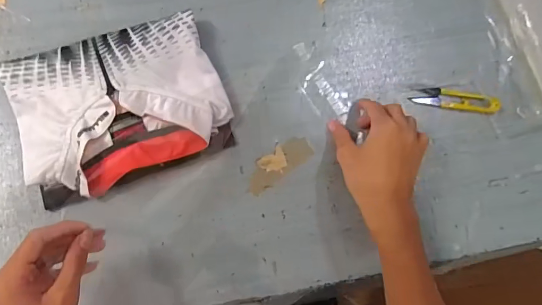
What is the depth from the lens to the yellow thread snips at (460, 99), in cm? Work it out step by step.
Edge pixels: (413, 93), (500, 108)
Real size parallel to the image plane ~ 10.8 cm
Apparent size = sqrt((500 - 413)**2 + (108 - 93)**2) = 88 px
Focal length ~ 390 px
Depth = focal length * real size / apparent size = 390 * 10.8 / 88 = 47.9 cm
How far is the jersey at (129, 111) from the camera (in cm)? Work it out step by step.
Edge pixels: (20, 143), (223, 85)
Real size parallel to the image plane ~ 24.3 cm
Apparent size = sqrt((223 - 20)**2 + (143 - 85)**2) = 211 px
Depth = focal length * real size / apparent size = 390 * 24.3 / 211 = 44.9 cm
